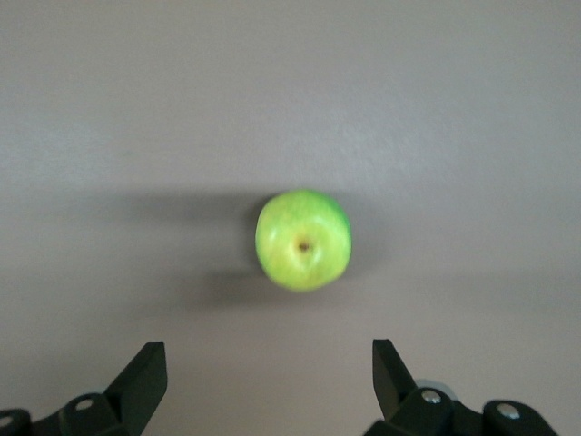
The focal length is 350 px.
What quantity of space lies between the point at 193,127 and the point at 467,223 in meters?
0.27

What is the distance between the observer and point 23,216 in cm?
33.2

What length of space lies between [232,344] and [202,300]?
5.3 centimetres

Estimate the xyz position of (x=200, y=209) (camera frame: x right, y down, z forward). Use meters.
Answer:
(-0.087, -0.009, 0.329)

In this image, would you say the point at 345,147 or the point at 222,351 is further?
the point at 222,351

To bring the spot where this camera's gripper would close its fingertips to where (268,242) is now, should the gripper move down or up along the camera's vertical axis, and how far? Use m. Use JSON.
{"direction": "up", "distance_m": 0.042}

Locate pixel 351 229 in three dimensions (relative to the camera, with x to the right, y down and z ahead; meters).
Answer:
(0.055, 0.009, 0.329)

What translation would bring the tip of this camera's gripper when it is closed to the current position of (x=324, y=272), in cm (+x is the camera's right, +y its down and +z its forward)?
(3.6, -1.8, 11.1)

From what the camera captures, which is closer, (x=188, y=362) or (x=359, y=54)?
(x=359, y=54)

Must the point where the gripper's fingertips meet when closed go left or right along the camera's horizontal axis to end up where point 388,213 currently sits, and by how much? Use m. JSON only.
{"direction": "right", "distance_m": 0.099}

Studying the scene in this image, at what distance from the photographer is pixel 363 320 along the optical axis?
33.9 centimetres

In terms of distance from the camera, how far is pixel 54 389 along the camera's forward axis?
35.3cm

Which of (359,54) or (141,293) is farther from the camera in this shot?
(141,293)

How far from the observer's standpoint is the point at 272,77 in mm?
313

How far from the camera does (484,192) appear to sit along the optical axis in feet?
1.05

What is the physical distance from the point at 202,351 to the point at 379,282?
0.609 feet

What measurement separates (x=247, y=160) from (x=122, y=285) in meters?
0.17

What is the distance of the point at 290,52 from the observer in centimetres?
31.0

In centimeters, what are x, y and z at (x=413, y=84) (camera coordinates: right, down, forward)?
(10.7, -12.0, 31.1)

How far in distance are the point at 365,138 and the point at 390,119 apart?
2.8cm

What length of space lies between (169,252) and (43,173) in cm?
13.9

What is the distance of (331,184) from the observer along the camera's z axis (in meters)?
0.32

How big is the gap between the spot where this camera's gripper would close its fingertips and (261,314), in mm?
181

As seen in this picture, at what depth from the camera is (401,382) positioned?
11.4 cm

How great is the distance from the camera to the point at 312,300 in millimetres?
338
